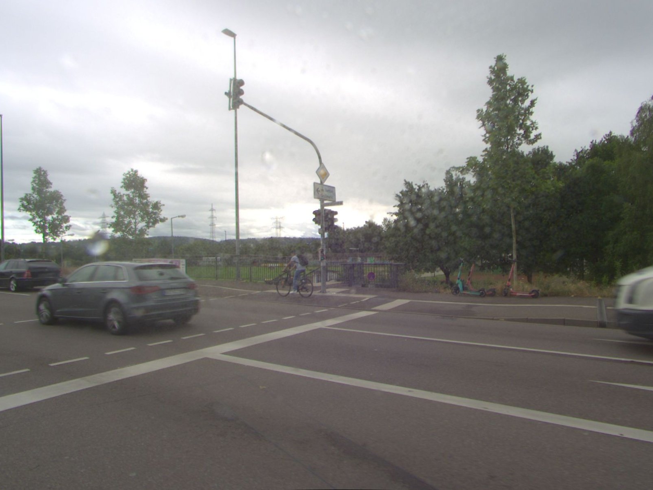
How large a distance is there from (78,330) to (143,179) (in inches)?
813

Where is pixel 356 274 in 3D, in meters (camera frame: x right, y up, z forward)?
(1.47, -1.36, 19.31)

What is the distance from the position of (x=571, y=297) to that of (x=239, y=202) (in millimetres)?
15292

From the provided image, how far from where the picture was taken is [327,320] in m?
9.63

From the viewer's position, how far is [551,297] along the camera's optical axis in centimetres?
1243

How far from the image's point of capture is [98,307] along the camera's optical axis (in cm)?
834

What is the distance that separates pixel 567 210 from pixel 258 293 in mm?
32138

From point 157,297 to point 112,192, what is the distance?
21666 millimetres

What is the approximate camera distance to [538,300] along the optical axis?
11.9 metres

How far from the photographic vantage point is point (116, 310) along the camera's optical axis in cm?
795

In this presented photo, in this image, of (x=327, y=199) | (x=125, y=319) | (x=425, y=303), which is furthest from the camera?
(x=327, y=199)

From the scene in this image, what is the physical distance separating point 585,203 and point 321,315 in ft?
127

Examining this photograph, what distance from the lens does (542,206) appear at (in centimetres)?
3500

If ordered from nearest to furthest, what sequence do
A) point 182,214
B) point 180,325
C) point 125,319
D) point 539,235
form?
1. point 125,319
2. point 180,325
3. point 182,214
4. point 539,235

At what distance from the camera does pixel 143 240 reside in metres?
26.7

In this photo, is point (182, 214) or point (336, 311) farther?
point (182, 214)

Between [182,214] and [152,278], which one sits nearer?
[152,278]

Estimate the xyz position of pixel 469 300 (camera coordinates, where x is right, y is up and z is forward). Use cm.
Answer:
(460, -171, 1273)

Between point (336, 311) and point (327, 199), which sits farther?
point (327, 199)

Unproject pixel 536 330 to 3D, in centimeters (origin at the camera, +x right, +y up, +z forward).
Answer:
(435, -171, 811)

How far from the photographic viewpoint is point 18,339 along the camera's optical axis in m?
7.62

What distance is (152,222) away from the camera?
2798 centimetres

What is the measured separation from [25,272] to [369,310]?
51.0 ft
